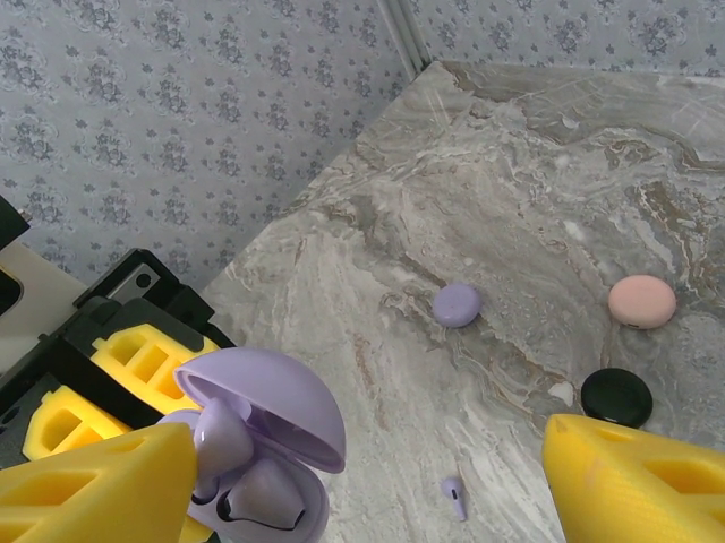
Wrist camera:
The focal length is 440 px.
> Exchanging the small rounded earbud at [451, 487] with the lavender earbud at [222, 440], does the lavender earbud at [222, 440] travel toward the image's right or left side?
Right.
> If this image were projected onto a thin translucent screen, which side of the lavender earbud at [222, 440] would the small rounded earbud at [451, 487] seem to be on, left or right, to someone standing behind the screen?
Left.
